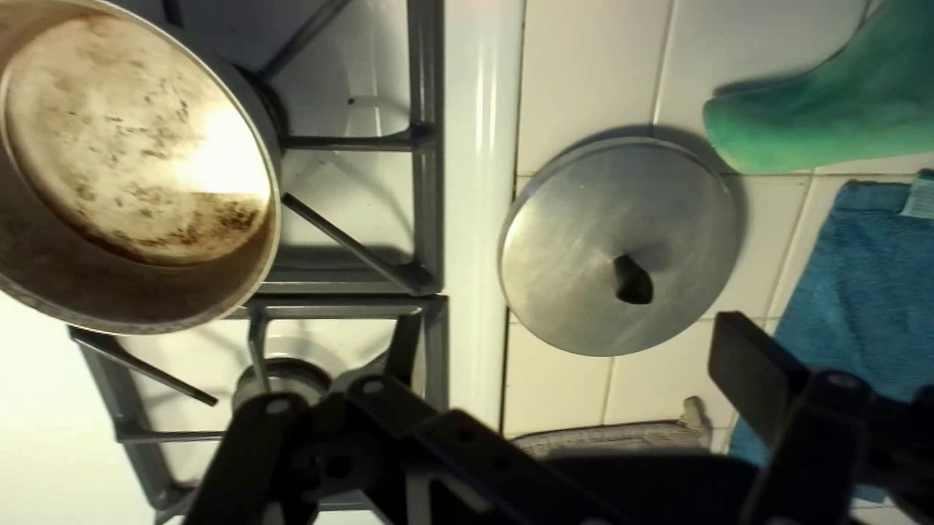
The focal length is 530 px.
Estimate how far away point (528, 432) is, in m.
0.453
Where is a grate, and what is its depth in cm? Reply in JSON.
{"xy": [429, 212], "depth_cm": 35.1}
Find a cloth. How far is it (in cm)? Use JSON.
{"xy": [839, 117], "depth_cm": 26.8}
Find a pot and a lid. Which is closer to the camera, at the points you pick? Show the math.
Pot: at (130, 138), depth ≈ 28.7 cm
Lid: at (613, 225), depth ≈ 32.9 cm
Comparison: 28.7 < 32.9
Answer: pot
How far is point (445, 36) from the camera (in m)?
0.303
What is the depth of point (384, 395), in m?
0.112
